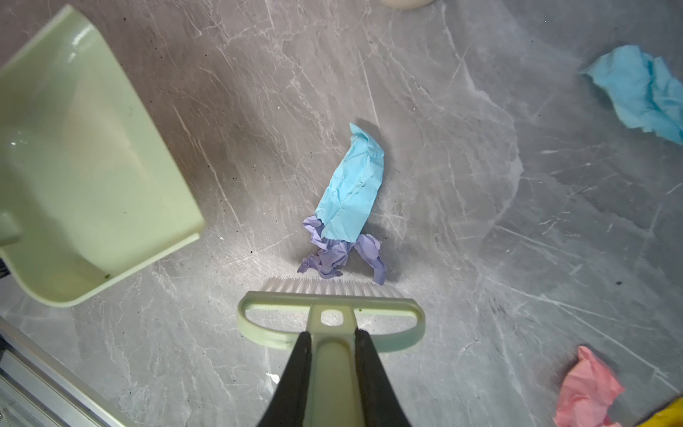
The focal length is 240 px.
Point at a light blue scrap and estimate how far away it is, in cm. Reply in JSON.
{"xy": [345, 206], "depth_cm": 19.4}
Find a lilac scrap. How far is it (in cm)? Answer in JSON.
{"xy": [331, 258], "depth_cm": 19.9}
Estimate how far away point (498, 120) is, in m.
0.19
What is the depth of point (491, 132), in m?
0.19
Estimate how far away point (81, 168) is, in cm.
16.4
